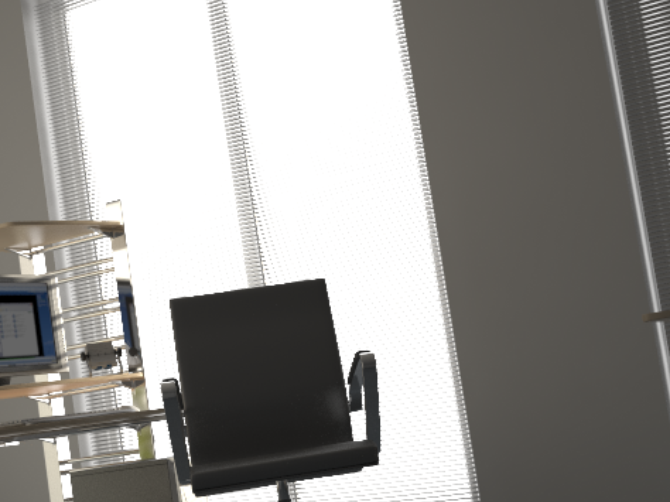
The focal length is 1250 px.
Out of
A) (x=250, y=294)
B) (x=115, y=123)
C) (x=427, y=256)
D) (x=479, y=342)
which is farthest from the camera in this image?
(x=115, y=123)

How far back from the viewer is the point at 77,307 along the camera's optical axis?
4.95 metres

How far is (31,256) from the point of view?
5031mm

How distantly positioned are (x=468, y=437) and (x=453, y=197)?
0.98 m

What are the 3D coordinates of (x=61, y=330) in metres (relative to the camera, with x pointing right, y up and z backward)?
(-1.04, -0.30, -4.75)

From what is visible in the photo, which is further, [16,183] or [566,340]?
[16,183]

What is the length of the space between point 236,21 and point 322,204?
93 cm

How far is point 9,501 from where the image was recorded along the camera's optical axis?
20.2 ft

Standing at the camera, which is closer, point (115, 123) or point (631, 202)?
point (631, 202)

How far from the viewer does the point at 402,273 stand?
5.27 meters

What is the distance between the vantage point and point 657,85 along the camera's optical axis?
4809mm

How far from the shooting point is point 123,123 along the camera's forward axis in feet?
19.8

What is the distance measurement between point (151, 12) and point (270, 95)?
81 cm

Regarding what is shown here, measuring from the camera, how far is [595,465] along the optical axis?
4.79 meters

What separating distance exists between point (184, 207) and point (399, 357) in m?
1.32

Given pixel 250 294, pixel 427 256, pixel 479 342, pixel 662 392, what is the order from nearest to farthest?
1. pixel 250 294
2. pixel 662 392
3. pixel 479 342
4. pixel 427 256

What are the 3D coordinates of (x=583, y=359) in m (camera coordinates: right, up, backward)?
(0.96, -0.42, -4.83)

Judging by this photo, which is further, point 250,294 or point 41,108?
point 41,108

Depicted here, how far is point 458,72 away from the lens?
5124mm

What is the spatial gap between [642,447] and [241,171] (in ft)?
7.06

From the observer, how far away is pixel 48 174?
20.2 ft

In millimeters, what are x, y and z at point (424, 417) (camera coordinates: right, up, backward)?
(383, -712, -5330)

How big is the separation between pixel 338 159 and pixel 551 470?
167 centimetres
